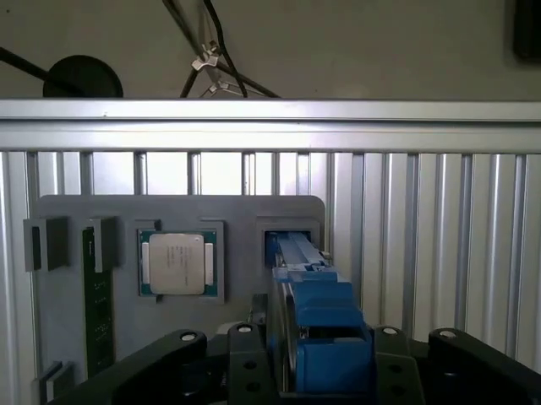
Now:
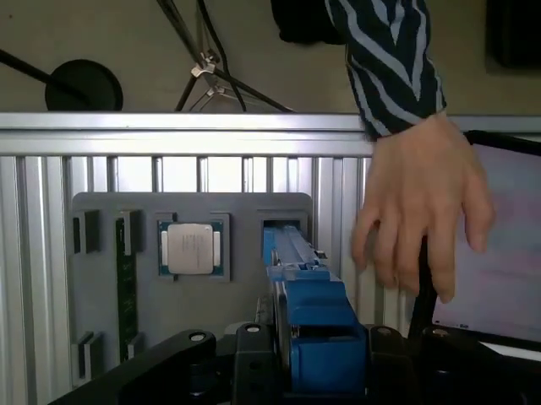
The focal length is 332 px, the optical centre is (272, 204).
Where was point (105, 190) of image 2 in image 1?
[78, 193]
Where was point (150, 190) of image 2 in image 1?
[131, 193]
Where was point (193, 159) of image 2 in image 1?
[184, 155]
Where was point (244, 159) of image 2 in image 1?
[245, 156]
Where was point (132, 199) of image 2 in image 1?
[107, 203]
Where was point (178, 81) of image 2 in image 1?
[179, 77]
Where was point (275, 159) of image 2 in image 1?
[282, 156]
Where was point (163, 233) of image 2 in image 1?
[144, 244]
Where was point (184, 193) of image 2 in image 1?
[169, 196]
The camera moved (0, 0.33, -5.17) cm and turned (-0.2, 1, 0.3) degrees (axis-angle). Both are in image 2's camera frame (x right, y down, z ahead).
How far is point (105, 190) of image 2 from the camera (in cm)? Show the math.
In image 1: (78, 193)
Lens distortion: small
Without the rotation = (78, 193) rotated by (0.2, -1, -0.3) degrees = (70, 193)
Shift in x = 70 - 105 = -35 px
Pixels from centre = 70 - 272 = -202 px
Depth = (focal length * move right - pixels from centre * move ahead) / shift = (332 * 0 - (-202) * (-5.17)) / (-35) = (0 - 1044.34) / (-35) = -1044.34 / (-35) = 29.8 cm
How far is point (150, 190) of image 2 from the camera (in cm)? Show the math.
In image 1: (131, 193)
Lens distortion: small
Without the rotation = (131, 193) rotated by (0.2, -1, -0.3) degrees = (124, 193)
Shift in x = 124 - 150 = -26 px
Pixels from centre = 124 - 272 = -148 px
Depth = (focal length * move right - pixels from centre * move ahead) / shift = (332 * 0 - (-148) * (-5.17)) / (-26) = (0 - 765.16) / (-26) = -765.16 / (-26) = 29.4 cm
